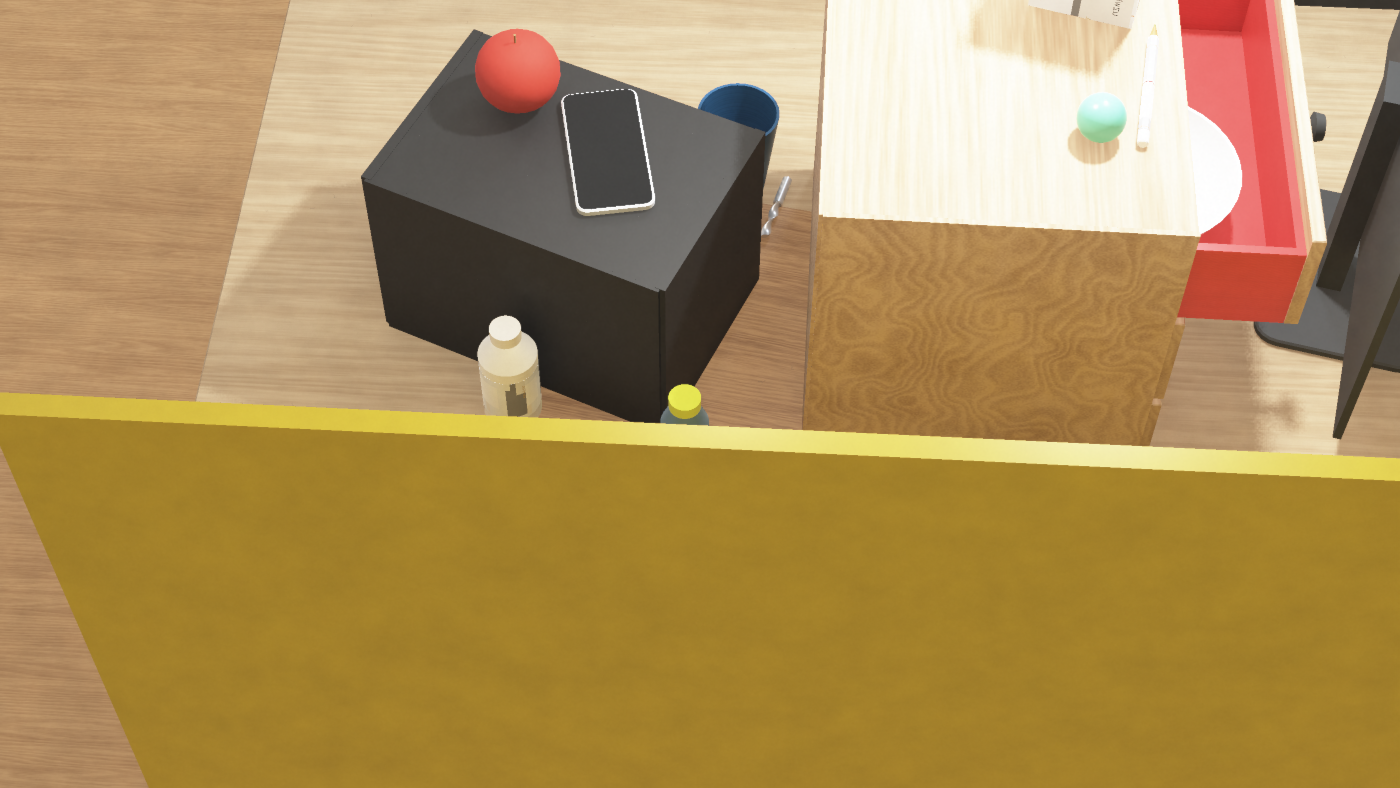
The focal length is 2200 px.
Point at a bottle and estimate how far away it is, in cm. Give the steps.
Location: (509, 371)
Edges: (479, 370), (538, 365)
Apparent span = √((538 - 479)² + (370 - 365)²) = 59 px
Real span ≈ 5.7 cm
Distance from the camera = focal length × real span / apparent span = 2200 × 5.7 / 59 = 212.5 cm
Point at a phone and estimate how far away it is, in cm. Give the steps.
Location: (607, 152)
Edges: (569, 157), (645, 146)
Apparent span = √((645 - 569)² + (157 - 146)²) = 77 px
Real span ≈ 7.1 cm
Distance from the camera = focal length × real span / apparent span = 2200 × 7.1 / 77 = 202.9 cm
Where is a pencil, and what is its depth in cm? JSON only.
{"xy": [1148, 89], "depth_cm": 190.9}
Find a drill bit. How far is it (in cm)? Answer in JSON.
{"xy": [776, 205], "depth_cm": 231.1}
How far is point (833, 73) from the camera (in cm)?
193.2
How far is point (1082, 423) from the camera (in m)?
2.042
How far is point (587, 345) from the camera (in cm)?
208.6
